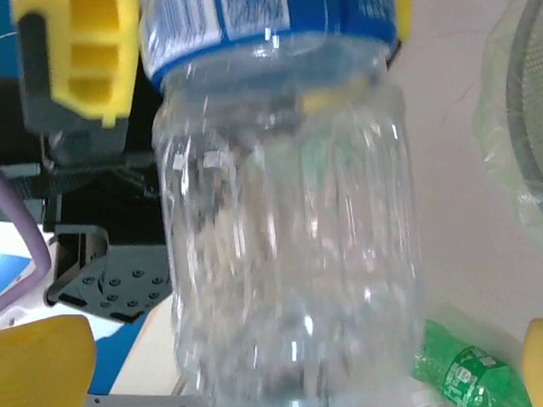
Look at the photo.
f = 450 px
**Question:** Camera-to-surface at 14,313 range, in cm? Reply in plain English.
**Answer:** Around 28.0 cm.

**Question:** What's the distance to the surface at 245,188 from the camera position, in cm? Reply in plain English.
**Answer:** That's 9.4 cm.

**Question:** Is the surface at 71,279 nearer to the camera than the surface at 199,12, or the other way round? Reply in plain English.
**Answer:** It's the surface at 199,12.

**Question:** Which one is less deep in the scene, the surface at 110,104 or the surface at 222,16? Reply in plain English.
**Answer:** The surface at 222,16 is closer.

**Question:** How far does the camera sit from the surface at 541,127, in cm? Reply in plain English.
**Answer:** I'd estimate 21.8 cm.

**Question:** How far is the surface at 14,313 to the surface at 199,12, in cm? Reply in plain English.
**Answer:** Close to 26.0 cm.

**Question:** How far do you reckon the surface at 222,16 is from the surface at 71,279, in cm? Reply in plain English.
**Answer:** My estimate is 21.3 cm.

